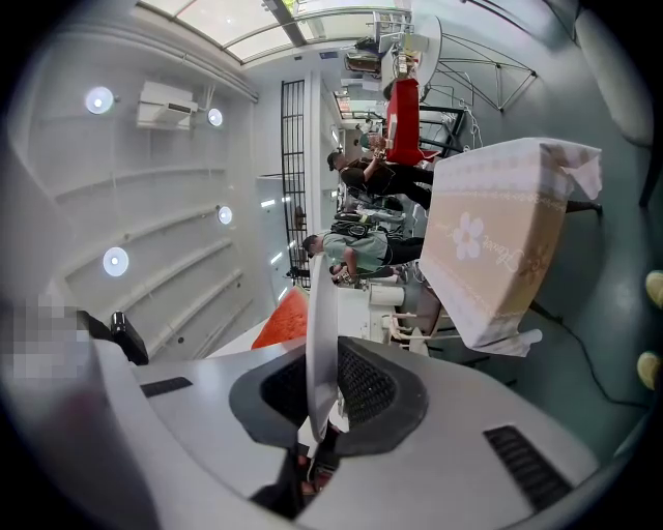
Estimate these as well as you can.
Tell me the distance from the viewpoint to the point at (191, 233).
~3.83 metres

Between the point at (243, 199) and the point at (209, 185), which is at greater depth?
The point at (243, 199)

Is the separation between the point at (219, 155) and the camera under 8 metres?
Yes

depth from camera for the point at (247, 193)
~5.02 metres

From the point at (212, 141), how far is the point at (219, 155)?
~0.54 metres

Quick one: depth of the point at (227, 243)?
~5.16 metres

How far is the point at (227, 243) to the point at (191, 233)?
~1.43 metres

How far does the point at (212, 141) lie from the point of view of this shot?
~3.59 metres

